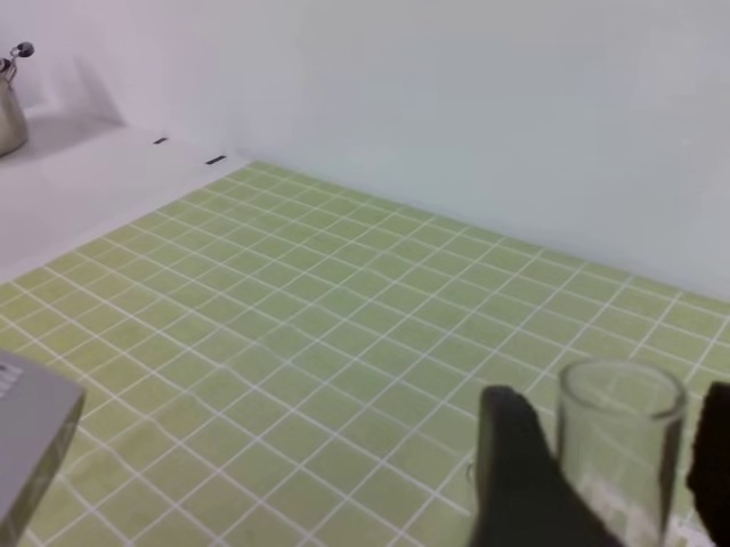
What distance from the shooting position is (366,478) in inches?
19.81

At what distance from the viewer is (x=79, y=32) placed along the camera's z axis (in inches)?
46.46

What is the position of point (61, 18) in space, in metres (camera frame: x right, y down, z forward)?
(-0.500, -0.470, 1.197)

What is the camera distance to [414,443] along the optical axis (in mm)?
526

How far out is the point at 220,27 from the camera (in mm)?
929

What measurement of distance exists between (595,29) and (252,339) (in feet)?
1.343

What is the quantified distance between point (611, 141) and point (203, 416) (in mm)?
440

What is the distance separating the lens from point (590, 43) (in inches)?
24.00

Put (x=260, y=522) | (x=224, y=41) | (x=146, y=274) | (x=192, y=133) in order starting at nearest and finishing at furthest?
(x=260, y=522), (x=146, y=274), (x=224, y=41), (x=192, y=133)

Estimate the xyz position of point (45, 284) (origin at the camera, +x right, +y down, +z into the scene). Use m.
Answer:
(-0.340, -0.009, 0.772)

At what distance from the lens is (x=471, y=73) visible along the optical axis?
27.76 inches

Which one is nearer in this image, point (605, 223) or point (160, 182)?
point (605, 223)

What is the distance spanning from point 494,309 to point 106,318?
1.265ft

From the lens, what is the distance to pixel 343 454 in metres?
0.523

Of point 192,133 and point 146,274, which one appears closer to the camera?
point 146,274

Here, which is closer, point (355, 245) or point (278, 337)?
point (278, 337)

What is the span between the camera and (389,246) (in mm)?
772

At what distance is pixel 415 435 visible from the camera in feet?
1.747

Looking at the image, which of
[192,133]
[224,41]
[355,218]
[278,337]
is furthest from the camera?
[192,133]

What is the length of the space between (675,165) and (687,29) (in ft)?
0.384

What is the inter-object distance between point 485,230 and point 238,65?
41.7 cm

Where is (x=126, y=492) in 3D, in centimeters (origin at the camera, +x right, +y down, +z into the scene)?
(-16.6, 14.7, 51.2)

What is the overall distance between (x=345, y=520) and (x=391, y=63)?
1.652 ft
